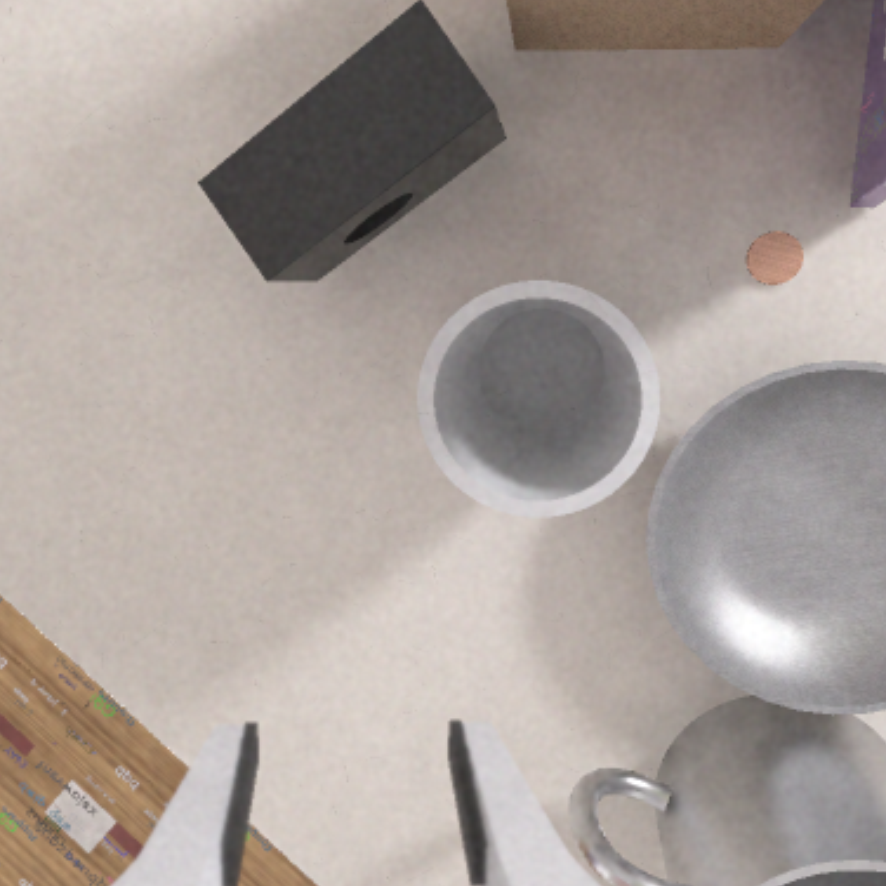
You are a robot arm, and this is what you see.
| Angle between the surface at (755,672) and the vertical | 33° |
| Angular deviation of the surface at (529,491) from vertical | 2° |
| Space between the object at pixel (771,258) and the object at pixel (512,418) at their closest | 0.055 m |
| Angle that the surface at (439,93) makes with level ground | 0° |
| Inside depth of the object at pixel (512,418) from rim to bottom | 0.093 m |
